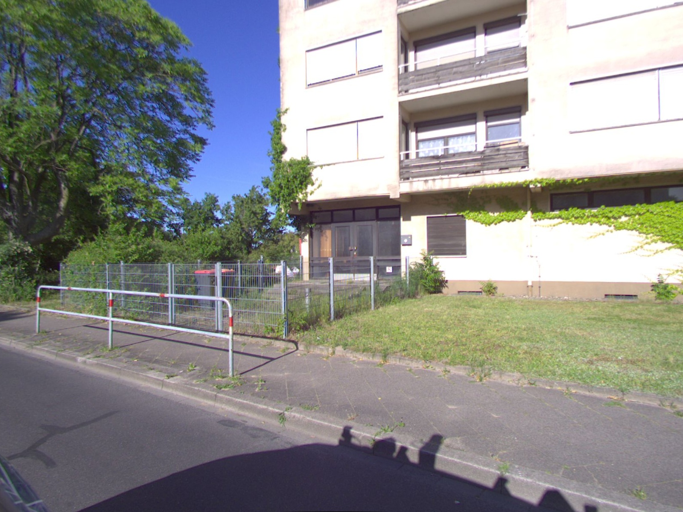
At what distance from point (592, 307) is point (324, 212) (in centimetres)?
964

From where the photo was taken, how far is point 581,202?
13.8m

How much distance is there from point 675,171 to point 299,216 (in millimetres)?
11498

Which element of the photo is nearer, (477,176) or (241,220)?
(477,176)

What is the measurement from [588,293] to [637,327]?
5.56 metres

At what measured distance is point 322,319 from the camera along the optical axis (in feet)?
26.1

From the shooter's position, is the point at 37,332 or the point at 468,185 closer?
the point at 37,332

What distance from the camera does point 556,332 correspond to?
6.86 meters

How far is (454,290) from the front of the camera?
46.8 feet

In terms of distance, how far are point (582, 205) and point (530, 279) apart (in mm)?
3029

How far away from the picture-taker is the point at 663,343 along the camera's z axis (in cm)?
598

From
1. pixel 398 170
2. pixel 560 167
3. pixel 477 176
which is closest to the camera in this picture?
pixel 560 167

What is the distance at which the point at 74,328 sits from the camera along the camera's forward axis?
9.43 m

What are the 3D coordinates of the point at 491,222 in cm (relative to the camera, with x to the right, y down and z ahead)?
(480, -106, 1368)

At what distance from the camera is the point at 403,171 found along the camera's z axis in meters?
13.8

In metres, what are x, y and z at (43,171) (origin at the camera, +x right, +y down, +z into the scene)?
(-11.98, -3.31, 17.01)

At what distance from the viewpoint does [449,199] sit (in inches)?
566

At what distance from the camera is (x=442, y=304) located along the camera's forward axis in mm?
11499

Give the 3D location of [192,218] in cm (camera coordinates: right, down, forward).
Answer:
(-1730, -422, 4919)

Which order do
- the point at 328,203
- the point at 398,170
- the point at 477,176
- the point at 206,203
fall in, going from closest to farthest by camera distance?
the point at 477,176 → the point at 398,170 → the point at 328,203 → the point at 206,203

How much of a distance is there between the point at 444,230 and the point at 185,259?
8375 millimetres

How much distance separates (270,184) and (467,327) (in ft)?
34.1

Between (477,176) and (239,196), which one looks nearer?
(477,176)
